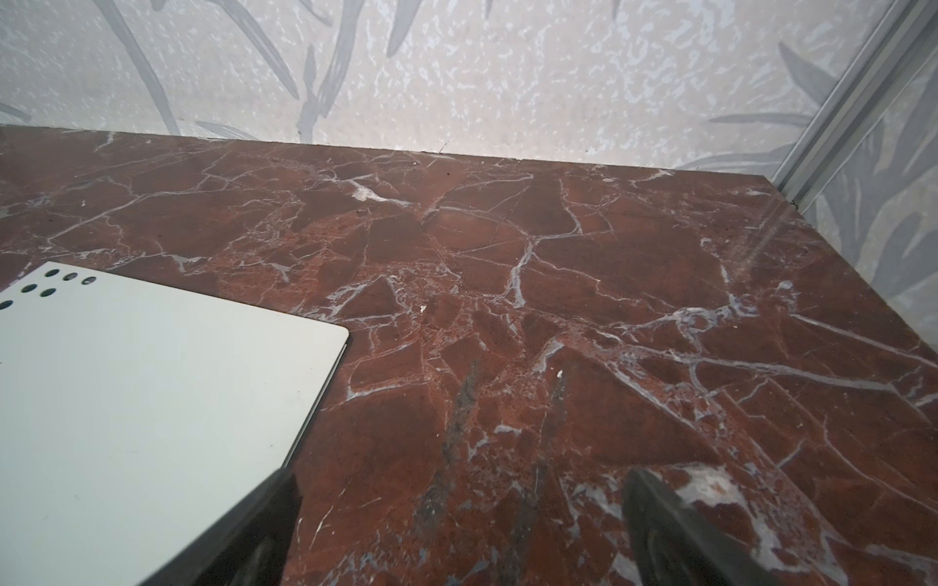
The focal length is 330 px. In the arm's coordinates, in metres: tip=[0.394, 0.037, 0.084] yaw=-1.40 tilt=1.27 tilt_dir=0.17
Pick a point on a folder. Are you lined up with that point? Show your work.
Folder: pixel (127, 396)
Where the gripper would land if lowered vertically: (454, 547)
Offset right in the picture ~ -0.191 m
Offset up in the picture ~ 0.070 m
Picture right, in the arm's axes = (cos(yaw), sin(yaw)) = (cos(-1.40), sin(-1.40)) = (0.170, -0.985)
Picture up, in the arm's axes = (-sin(yaw), cos(yaw)) = (0.985, 0.170)
Move = offset right * picture right + offset up * picture up = -0.191 * (0.170, -0.985) + 0.070 * (0.985, 0.170) = (0.036, 0.200) m
Target = tip + move = (0.394, 0.037) + (0.036, 0.200) = (0.430, 0.237) m
Length of the move = sqrt(0.036**2 + 0.200**2) = 0.203 m
Lined up (within 0.02 m)? 0.203 >= 0.02, so no
